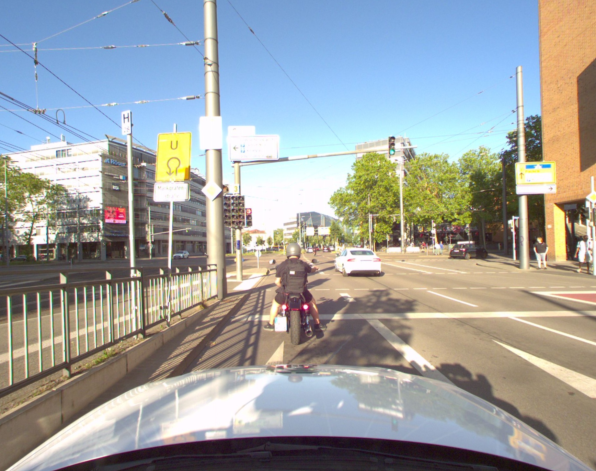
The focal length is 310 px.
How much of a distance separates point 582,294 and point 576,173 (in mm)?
14576

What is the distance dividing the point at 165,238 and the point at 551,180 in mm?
76425

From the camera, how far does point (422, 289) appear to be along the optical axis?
10862 millimetres

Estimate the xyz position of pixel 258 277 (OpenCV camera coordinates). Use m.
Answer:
(-1.94, 2.05, 15.31)

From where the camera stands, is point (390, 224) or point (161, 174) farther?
point (390, 224)

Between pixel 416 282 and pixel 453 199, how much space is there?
5598 cm

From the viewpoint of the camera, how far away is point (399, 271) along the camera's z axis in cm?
1849

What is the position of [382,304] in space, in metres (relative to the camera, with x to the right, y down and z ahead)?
(2.18, 1.78, 8.20)

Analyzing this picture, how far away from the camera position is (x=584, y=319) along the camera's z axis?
20.9 feet

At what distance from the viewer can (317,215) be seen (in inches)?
1714

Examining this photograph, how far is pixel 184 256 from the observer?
57.1 metres

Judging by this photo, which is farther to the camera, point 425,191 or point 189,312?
point 425,191

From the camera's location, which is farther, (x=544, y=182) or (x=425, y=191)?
(x=425, y=191)

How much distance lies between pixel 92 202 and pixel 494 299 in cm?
7383

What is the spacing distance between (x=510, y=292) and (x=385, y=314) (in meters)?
5.62

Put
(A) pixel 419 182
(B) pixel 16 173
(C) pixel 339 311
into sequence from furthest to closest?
1. (A) pixel 419 182
2. (B) pixel 16 173
3. (C) pixel 339 311

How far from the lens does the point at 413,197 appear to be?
63.4 meters

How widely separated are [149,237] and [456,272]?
67886 mm

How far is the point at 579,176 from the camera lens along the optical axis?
1970 cm

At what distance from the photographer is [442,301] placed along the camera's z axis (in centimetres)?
868

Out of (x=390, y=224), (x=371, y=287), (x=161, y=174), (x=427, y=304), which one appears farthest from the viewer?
(x=390, y=224)

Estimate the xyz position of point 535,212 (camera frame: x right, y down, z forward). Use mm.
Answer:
(25456, -2412, 34735)

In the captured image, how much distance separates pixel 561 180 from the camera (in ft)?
68.8
